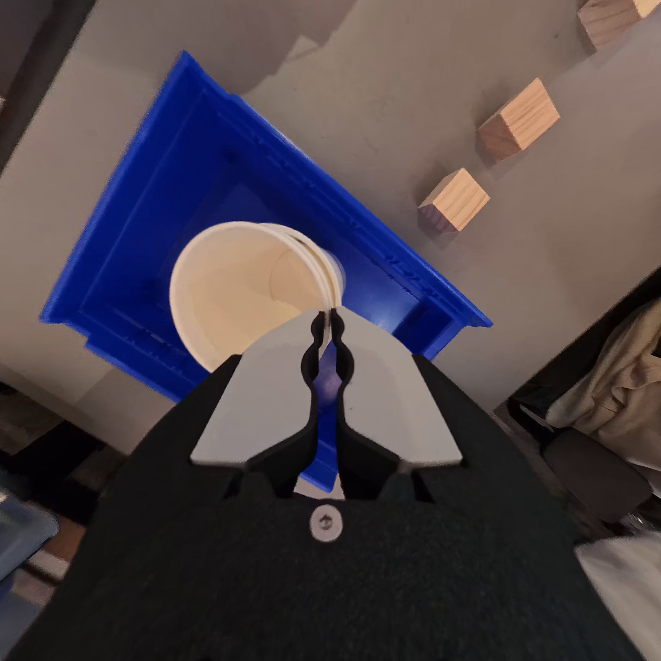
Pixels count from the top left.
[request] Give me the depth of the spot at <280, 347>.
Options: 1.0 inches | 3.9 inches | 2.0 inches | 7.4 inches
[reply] 3.9 inches
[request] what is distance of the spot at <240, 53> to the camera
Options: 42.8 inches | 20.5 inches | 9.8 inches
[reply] 9.8 inches
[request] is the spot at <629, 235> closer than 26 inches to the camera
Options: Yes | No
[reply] Yes
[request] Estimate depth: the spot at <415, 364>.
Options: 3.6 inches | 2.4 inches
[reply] 3.6 inches
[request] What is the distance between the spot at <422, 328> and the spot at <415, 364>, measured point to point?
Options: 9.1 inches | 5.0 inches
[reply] 9.1 inches
